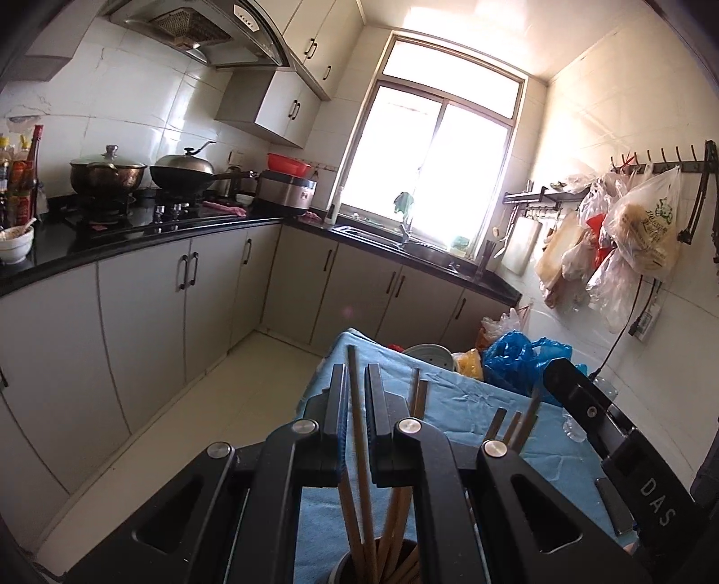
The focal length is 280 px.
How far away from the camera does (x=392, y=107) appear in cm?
176.6

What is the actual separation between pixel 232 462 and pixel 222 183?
70.76 inches

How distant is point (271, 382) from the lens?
1.370 meters

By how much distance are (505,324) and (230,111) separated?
1.859m

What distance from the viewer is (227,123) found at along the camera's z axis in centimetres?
129.0

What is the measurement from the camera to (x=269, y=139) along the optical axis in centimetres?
167.6

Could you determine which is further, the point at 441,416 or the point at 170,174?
the point at 170,174

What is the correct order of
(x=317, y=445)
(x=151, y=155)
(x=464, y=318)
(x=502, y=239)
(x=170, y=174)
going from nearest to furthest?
(x=317, y=445) → (x=170, y=174) → (x=151, y=155) → (x=464, y=318) → (x=502, y=239)

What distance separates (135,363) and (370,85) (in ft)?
7.386

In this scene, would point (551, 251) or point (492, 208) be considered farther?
point (492, 208)

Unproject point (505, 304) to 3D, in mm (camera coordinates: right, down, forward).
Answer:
(849, 24, 1419)

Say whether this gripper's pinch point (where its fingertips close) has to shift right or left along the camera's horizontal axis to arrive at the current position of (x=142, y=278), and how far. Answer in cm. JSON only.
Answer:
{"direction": "left", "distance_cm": 63.4}

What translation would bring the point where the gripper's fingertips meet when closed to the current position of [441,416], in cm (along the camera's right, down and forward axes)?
(15.1, 17.1, 31.4)

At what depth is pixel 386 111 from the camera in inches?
70.15

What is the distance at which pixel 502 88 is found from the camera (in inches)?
59.91

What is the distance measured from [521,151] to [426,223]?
0.983m

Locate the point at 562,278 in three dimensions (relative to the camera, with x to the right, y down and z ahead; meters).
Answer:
(0.875, -0.095, 0.939)

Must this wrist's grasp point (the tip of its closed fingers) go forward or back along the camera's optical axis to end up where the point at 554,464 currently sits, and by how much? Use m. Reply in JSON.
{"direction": "forward", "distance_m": 0.233}

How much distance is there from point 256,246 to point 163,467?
1111 mm

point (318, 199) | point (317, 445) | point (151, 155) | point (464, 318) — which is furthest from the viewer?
point (318, 199)

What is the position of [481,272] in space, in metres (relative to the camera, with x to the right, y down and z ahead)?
(0.885, -0.198, 1.825)

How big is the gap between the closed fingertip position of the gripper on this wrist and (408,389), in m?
0.395

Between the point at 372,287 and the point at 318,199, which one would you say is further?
the point at 318,199

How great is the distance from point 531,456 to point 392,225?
1859 mm

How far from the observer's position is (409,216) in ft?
5.728

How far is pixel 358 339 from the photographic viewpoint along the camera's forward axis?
60.0 centimetres

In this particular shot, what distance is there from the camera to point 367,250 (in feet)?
4.856
